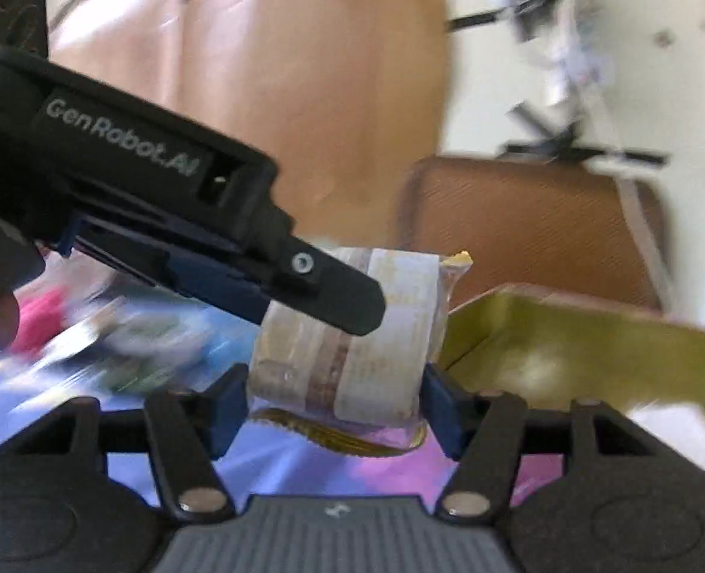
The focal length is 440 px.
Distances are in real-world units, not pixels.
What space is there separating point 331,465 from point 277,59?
20.74 inches

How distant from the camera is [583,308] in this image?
400 millimetres

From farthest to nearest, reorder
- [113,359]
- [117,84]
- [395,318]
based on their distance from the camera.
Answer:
[117,84] > [113,359] > [395,318]

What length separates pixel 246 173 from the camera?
0.302 ft

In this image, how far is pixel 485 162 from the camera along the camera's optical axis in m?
0.52

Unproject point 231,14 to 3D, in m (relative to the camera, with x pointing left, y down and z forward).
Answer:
(0.177, -0.402, 0.552)

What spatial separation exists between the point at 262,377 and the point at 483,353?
0.35 metres

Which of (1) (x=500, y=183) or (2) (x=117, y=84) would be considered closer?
(1) (x=500, y=183)

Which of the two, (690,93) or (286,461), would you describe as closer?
(286,461)

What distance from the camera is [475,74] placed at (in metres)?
0.51

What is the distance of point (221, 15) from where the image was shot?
0.56 metres

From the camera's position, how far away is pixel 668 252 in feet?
1.65

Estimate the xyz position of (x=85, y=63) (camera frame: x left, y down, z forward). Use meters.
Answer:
(0.480, -0.399, 0.623)

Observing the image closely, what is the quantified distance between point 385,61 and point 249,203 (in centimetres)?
51.5

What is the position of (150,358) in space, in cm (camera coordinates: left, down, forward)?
(17.4, 6.4, 35.5)

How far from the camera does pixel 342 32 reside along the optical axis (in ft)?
1.73

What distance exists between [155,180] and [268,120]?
544 mm

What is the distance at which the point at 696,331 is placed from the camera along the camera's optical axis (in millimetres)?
344

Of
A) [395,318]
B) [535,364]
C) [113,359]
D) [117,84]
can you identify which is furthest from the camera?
[117,84]

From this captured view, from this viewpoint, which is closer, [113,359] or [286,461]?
[286,461]

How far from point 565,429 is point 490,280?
18.47 inches

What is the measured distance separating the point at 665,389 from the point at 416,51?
1.622ft

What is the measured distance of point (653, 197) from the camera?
486 mm
